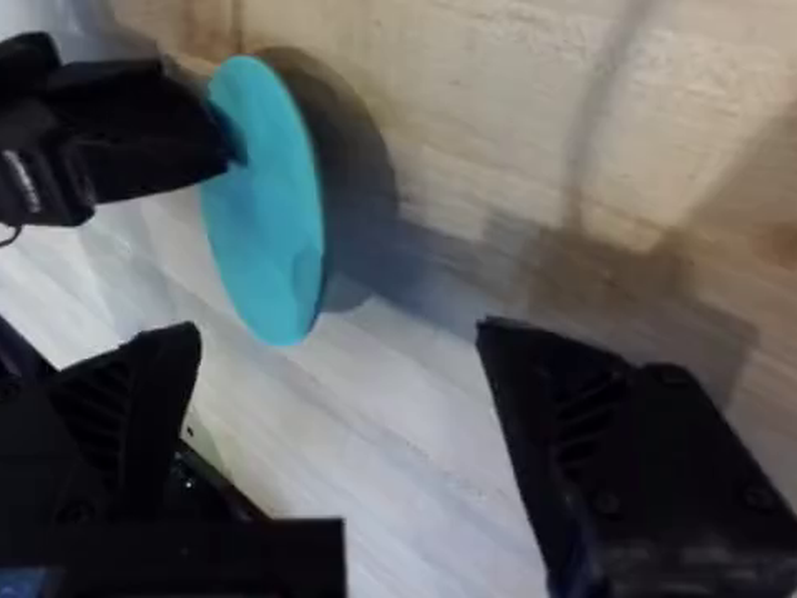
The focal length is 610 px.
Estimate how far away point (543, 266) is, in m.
0.190
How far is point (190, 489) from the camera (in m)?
0.433
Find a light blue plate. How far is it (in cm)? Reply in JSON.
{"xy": [263, 210], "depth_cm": 25.0}
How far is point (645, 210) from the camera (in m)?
0.162
